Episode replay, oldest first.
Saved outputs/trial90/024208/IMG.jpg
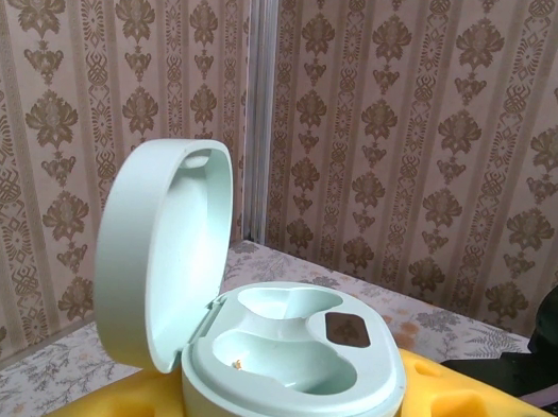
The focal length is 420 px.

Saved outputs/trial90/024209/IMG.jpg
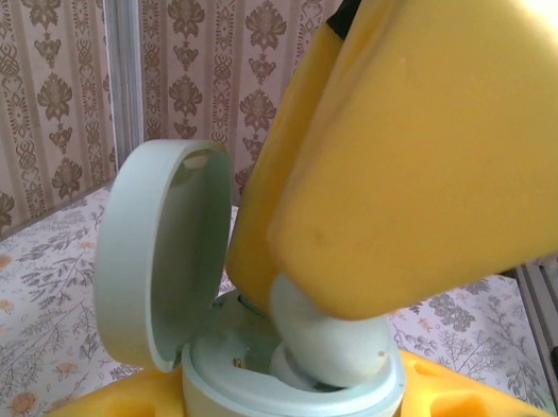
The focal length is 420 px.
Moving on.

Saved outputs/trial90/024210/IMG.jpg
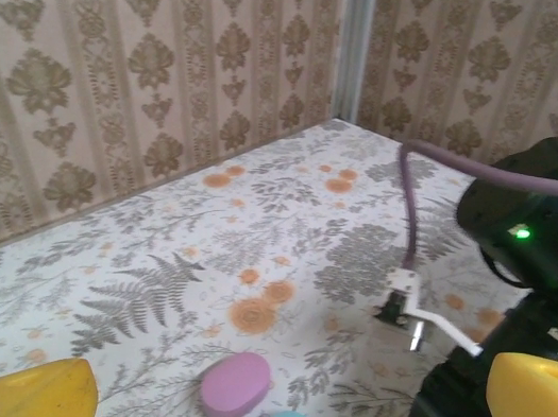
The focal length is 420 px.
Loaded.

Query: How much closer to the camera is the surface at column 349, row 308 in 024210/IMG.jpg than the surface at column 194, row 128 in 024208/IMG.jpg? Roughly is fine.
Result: 340 millimeters.
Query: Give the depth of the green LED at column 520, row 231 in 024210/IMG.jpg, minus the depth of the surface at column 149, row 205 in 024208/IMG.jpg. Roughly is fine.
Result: 148 millimeters.
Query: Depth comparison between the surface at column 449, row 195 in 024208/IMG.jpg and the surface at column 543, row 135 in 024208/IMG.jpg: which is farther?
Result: The surface at column 449, row 195 in 024208/IMG.jpg.
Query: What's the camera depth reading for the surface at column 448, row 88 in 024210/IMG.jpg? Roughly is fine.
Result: Approximately 733 millimeters.
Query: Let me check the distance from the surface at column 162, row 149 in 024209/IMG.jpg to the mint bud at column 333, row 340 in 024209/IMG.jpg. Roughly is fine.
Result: Approximately 38 millimeters.
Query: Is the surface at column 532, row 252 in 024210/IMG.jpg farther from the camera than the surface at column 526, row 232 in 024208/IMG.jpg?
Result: No.
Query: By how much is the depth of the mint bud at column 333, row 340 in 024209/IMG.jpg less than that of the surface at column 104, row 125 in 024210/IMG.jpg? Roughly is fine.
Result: 490 millimeters.
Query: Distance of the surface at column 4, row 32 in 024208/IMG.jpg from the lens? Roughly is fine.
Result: Approximately 474 millimeters.
